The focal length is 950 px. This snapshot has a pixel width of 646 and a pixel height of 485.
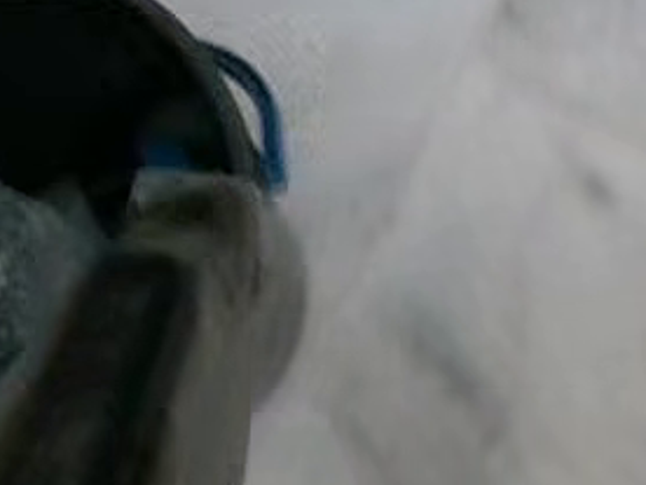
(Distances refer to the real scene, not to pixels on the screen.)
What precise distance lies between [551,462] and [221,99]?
354mm

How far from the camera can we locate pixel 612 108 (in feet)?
2.153

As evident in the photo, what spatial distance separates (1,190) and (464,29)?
1.107 feet

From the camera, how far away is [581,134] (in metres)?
0.658

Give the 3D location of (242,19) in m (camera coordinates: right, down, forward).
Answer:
(-0.060, -0.167, 0.713)

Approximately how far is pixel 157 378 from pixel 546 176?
0.620 metres

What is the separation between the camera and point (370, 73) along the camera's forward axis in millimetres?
693

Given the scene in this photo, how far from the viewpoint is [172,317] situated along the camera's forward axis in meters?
0.068

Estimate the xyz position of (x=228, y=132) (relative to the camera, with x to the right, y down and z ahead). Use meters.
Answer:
(-0.041, -0.049, 0.422)

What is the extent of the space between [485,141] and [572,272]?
110 mm

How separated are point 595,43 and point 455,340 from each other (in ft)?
0.765

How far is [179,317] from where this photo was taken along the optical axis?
6.9 cm

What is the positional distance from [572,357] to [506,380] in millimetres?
47

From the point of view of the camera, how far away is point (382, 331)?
0.667m

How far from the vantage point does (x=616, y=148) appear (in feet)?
2.138

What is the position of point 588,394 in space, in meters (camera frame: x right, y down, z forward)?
(0.177, 0.101, 0.633)

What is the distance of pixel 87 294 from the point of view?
7.0cm

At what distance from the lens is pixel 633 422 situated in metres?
0.624
